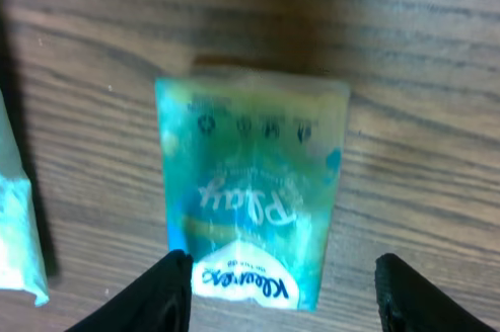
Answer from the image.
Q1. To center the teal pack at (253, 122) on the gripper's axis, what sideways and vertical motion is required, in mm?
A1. It's 10 mm left and 42 mm up.

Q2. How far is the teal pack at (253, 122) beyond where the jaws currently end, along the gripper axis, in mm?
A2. The teal pack at (253, 122): 6 mm.

